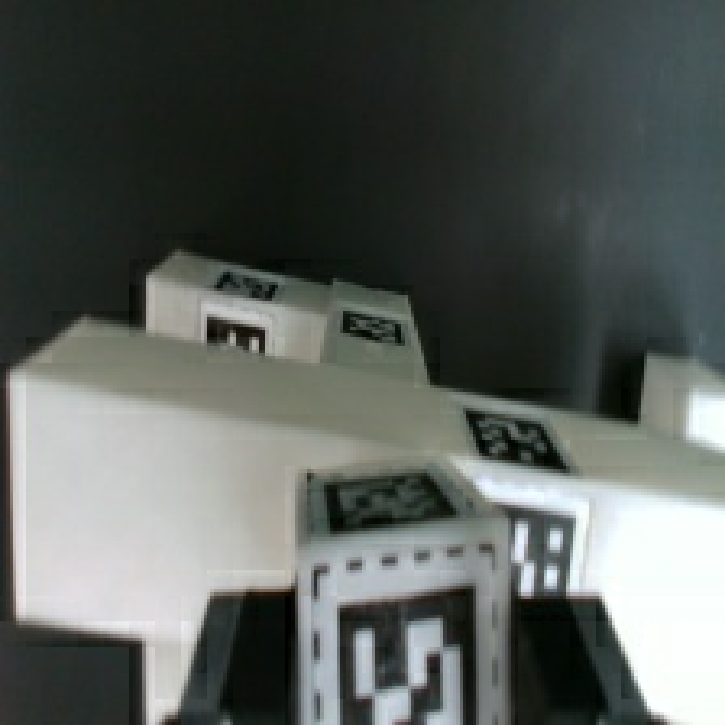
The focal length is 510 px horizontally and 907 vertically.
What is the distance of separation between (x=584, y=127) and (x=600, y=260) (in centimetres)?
3.0

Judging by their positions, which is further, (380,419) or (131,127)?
(131,127)

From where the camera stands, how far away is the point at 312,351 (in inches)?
6.61

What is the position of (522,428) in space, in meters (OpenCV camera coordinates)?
(0.037, 0.010, 0.121)

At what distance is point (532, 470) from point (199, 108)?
0.474 feet

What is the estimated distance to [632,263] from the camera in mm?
202

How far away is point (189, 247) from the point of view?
0.197 m

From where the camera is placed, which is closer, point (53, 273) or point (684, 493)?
point (684, 493)

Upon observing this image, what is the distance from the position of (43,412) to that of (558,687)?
3.85 inches

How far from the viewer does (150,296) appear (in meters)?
0.163

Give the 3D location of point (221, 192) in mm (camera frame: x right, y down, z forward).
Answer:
(-56, -35, 195)

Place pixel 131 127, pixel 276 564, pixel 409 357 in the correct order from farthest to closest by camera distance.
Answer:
1. pixel 131 127
2. pixel 409 357
3. pixel 276 564

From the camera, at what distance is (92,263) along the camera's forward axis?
0.197 metres

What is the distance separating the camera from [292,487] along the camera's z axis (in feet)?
0.345

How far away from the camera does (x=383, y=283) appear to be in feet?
0.659

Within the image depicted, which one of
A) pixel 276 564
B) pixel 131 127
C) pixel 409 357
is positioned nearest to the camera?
pixel 276 564

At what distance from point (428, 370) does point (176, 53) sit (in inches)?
4.59

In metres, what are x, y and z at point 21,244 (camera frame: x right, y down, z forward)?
(-0.132, -0.024, 0.196)

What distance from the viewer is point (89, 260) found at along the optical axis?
197mm

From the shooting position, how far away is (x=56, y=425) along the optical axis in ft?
0.337

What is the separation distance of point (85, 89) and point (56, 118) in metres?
0.013

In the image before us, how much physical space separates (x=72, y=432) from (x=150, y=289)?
0.063 metres

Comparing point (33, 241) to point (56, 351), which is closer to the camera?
point (56, 351)
